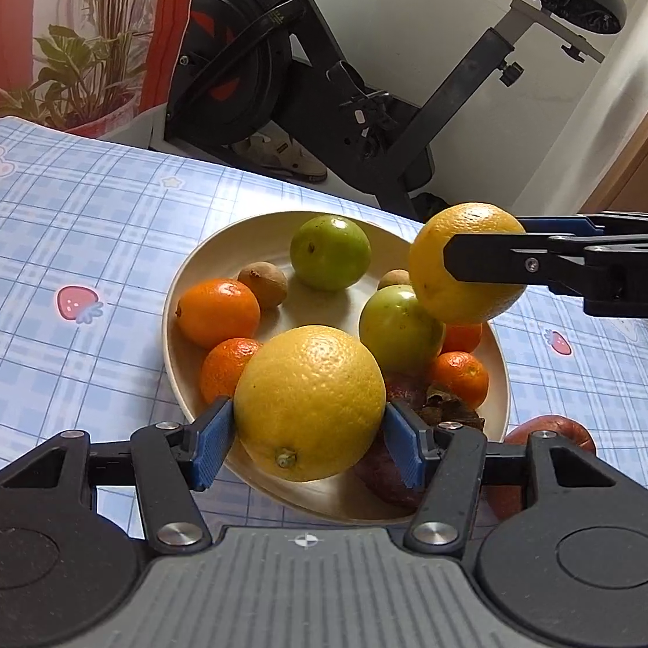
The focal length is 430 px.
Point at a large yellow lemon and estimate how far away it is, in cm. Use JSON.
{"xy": [308, 403], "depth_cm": 11.9}
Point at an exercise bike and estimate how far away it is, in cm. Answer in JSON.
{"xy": [236, 79], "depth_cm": 93.7}
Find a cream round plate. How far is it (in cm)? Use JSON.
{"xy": [340, 498], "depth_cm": 17.0}
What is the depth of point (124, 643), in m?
0.036
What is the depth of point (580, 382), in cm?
29.0
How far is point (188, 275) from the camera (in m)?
0.219
